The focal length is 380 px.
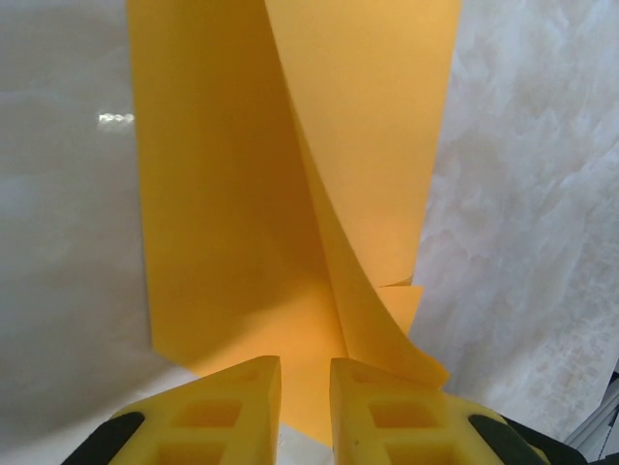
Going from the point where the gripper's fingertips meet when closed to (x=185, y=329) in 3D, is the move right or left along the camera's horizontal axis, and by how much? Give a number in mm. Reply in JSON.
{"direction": "left", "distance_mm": 30}

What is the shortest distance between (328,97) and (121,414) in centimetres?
8.3

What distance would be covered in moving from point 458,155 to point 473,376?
13.2 centimetres

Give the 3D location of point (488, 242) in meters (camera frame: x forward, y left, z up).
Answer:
(0.173, -0.085, -0.003)

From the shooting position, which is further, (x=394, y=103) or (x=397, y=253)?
(x=397, y=253)

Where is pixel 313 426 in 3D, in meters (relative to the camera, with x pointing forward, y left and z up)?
(0.135, -0.004, -0.068)

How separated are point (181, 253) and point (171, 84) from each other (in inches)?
1.41

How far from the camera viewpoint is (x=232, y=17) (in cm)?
7.8

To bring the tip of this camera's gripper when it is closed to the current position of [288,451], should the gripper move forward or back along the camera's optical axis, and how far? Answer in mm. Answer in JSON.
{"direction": "forward", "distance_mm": 40}

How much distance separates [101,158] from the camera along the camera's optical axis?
7.3cm

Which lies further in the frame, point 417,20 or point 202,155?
point 417,20

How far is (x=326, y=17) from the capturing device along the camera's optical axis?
9.1cm

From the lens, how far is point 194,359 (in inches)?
3.84

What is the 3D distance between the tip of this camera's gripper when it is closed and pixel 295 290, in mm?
24

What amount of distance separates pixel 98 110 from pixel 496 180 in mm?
150

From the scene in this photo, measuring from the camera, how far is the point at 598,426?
1.620 feet

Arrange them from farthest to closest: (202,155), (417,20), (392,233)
(392,233), (417,20), (202,155)

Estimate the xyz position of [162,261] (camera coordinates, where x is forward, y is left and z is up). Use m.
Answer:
(0.085, 0.032, -0.006)

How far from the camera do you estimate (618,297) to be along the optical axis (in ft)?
1.152

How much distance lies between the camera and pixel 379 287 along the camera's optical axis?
0.136m

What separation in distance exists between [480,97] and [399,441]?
0.124 metres

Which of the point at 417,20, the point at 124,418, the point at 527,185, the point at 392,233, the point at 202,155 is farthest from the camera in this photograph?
the point at 527,185

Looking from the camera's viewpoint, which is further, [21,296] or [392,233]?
[392,233]

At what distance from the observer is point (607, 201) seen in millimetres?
252

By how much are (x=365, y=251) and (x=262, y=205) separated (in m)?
0.046

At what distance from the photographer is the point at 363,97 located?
0.343 feet

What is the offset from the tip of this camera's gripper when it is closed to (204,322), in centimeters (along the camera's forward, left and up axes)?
(0.2, 2.6, 1.3)
